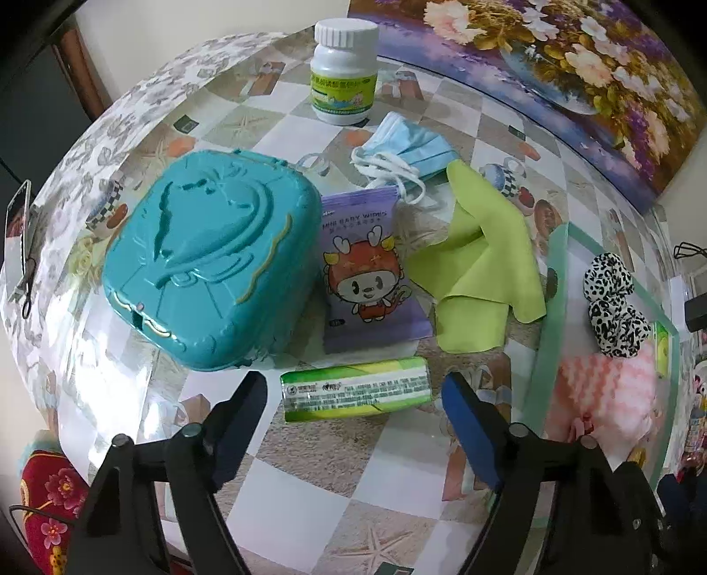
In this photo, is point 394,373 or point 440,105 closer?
point 394,373

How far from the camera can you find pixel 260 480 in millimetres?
132

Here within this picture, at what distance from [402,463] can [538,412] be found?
3.66 inches

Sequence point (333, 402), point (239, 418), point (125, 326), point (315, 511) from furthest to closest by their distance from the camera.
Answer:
1. point (125, 326)
2. point (315, 511)
3. point (333, 402)
4. point (239, 418)

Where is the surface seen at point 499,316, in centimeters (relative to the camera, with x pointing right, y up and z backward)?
(10.0, -0.8, -16.5)

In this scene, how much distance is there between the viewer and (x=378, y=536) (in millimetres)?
124

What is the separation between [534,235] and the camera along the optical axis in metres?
0.198

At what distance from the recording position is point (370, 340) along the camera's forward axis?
156mm

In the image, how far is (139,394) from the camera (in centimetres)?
13.9

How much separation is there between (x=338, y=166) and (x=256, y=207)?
0.145m

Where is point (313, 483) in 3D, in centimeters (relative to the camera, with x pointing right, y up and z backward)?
(-2.3, -10.6, -13.5)

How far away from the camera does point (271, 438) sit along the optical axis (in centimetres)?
14.2

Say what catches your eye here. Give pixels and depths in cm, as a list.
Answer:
- green tissue pack (355, 394): 10.9 cm
- lime cloth (481, 274): 16.9 cm
- blue face mask (406, 151): 18.6 cm
- teal hard case (212, 266): 7.7 cm
- white bottle (344, 75): 16.2 cm

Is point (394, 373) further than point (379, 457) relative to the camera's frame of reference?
No

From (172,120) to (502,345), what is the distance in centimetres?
36.2

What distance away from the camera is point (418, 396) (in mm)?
109

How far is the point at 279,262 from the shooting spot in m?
0.083

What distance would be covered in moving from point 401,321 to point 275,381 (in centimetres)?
8.2
